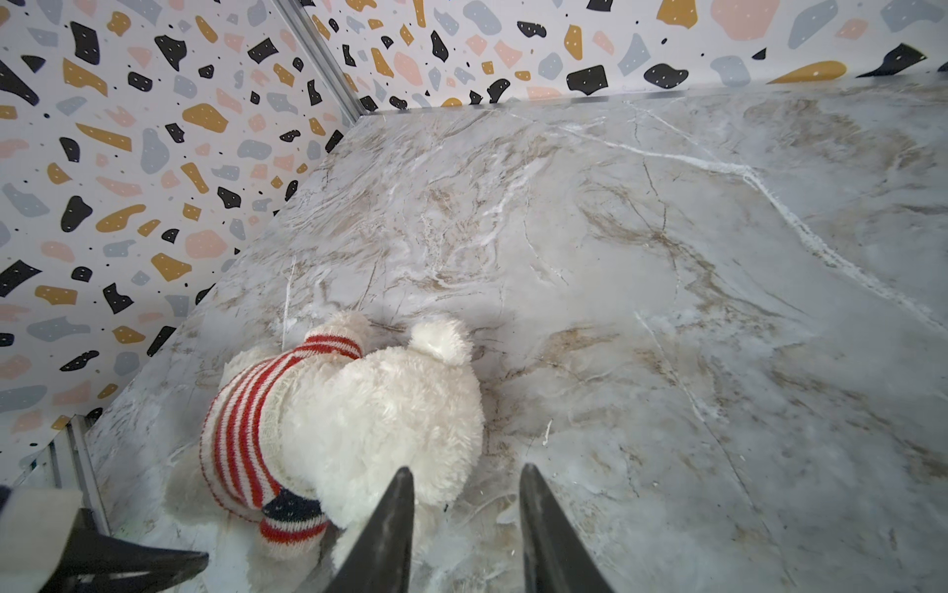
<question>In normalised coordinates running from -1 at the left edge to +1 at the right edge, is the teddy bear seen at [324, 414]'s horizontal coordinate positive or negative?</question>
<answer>Negative.</answer>
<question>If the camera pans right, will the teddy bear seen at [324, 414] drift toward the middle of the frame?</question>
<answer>No.</answer>
